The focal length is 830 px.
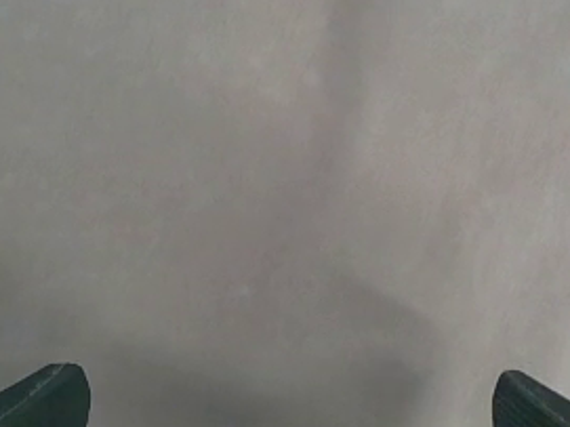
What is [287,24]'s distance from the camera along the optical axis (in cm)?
15.5

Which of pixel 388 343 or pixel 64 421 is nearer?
pixel 64 421

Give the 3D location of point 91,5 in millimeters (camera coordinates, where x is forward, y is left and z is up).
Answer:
(152, 35, 37)

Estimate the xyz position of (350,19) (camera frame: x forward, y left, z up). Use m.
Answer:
(0.156, -0.012, 0.035)

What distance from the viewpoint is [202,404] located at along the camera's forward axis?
0.17 m

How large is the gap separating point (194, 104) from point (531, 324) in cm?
8.1

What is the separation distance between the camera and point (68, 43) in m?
0.15

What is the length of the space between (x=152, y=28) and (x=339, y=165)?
0.04 meters

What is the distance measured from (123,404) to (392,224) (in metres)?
0.07

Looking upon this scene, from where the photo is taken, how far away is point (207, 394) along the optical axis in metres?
0.17

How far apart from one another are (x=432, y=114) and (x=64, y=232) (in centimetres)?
7.4

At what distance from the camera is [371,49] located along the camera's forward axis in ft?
0.52

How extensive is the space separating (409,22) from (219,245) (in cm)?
5.5

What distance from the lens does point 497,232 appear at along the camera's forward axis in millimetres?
165

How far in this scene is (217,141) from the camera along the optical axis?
6.20 inches

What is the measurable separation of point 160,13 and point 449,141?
5.9 centimetres

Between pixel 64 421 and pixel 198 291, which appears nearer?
pixel 64 421

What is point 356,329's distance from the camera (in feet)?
0.54

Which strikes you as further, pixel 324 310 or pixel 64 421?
pixel 324 310

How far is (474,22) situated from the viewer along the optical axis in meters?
0.16

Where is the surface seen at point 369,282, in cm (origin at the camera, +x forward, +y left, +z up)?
(16.5, -1.7, -1.4)
